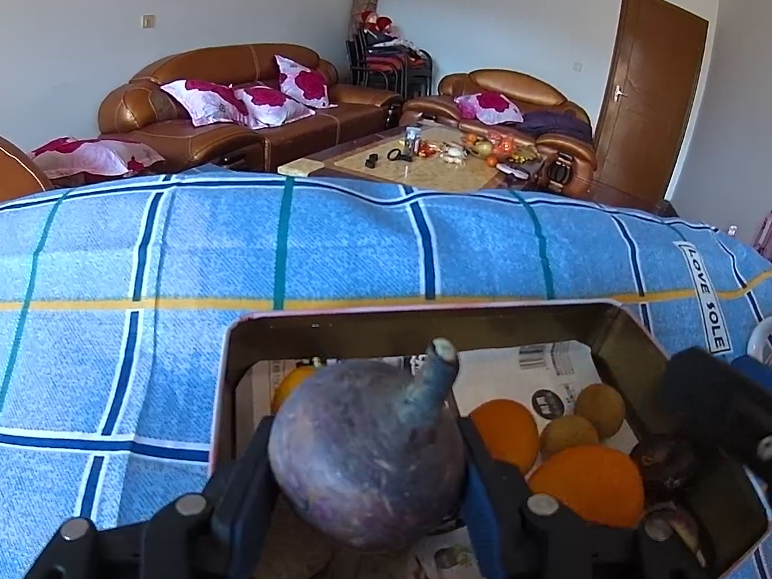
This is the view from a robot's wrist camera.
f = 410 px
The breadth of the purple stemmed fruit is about 0.043 m.
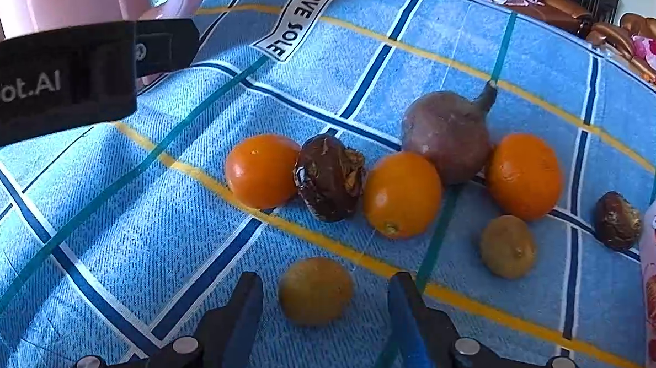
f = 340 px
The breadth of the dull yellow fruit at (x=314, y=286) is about 0.027 m.
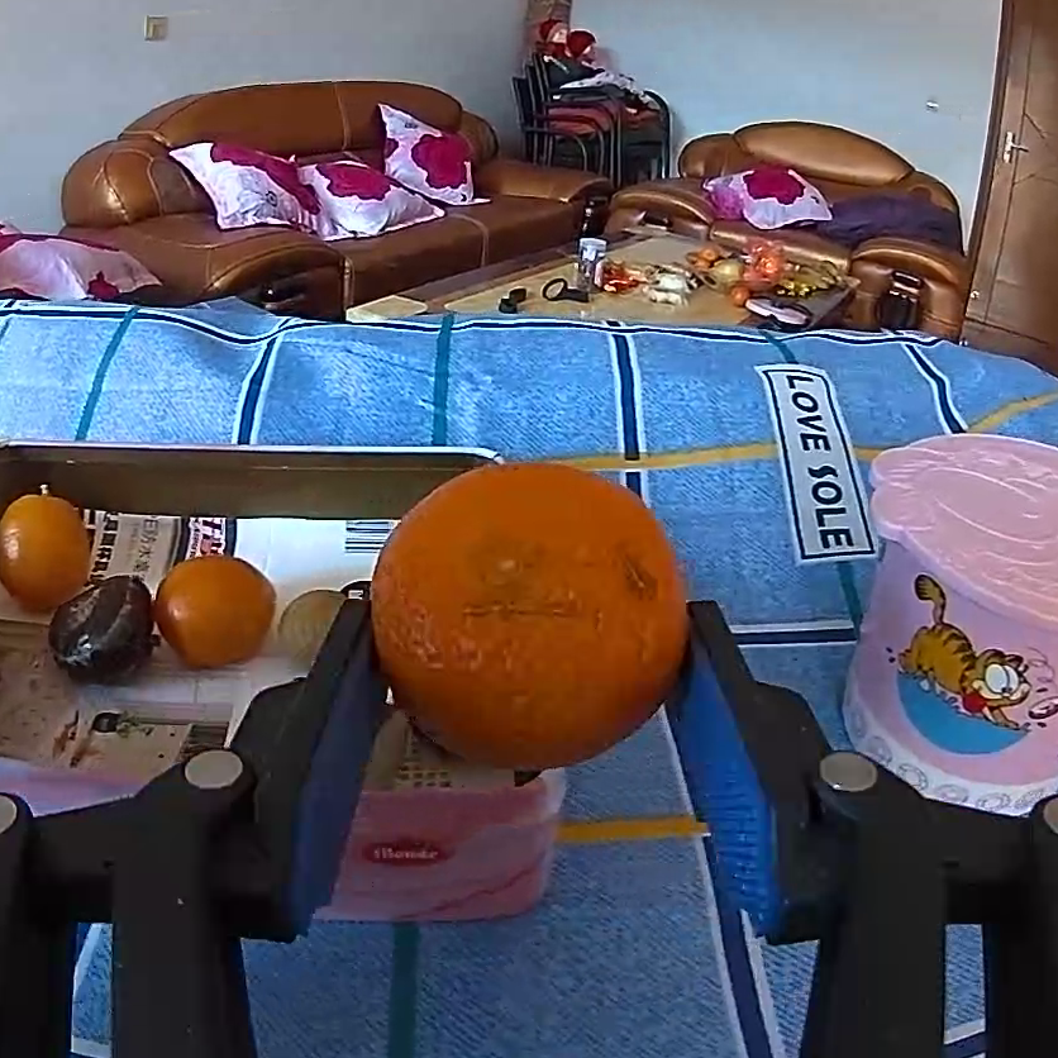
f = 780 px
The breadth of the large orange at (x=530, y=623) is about 0.043 m.
